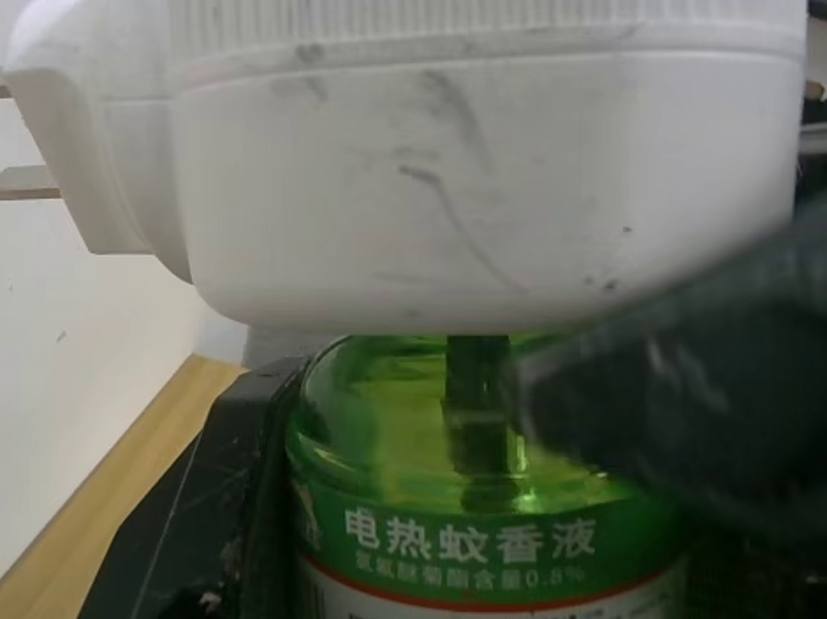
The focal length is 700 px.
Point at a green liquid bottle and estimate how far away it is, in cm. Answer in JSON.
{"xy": [491, 584], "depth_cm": 5.9}
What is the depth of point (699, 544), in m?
0.067
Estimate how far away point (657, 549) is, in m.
0.063
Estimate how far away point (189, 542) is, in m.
0.058
